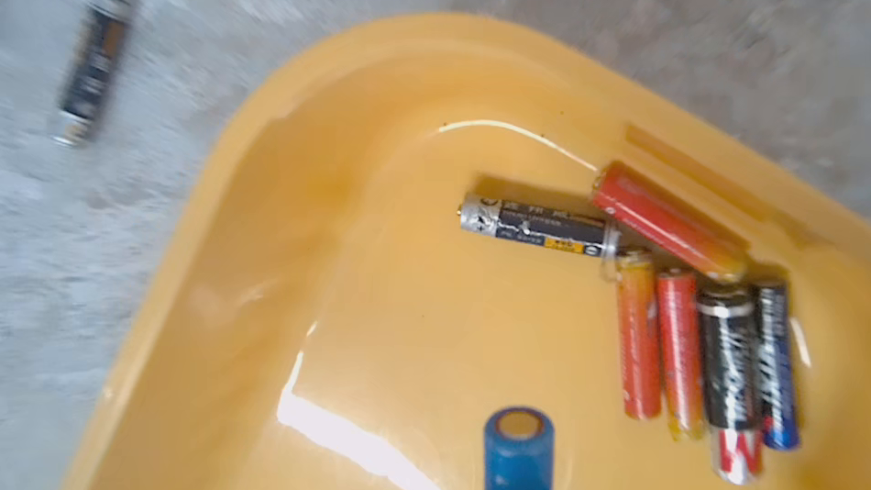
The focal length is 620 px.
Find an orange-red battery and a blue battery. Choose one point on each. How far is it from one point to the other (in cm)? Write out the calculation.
Orange-red battery: at (624, 195), depth ≈ 16.5 cm
Blue battery: at (777, 390), depth ≈ 16.6 cm
Offset across the image ≈ 6.4 cm
Depth offset = 16.6 − 16.5 = 0.1 cm
Total distance = √(offset across the image² + depth offset²) = √(6.4² + 0.1²) = 6.4 cm
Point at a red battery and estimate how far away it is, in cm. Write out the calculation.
Position in the image: (636, 298)
Edges: (633, 251), (643, 419)
Apparent span = √((643 − 633)² + (419 − 251)²) = 168 px
Physical span ≈ 4.4 cm
Distance = focal length × physical span ÷ apparent span = 620 × 4.4 ÷ 168 = 16.2 cm
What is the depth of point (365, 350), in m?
0.19
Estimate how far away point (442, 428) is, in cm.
18.8
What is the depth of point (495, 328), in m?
0.18
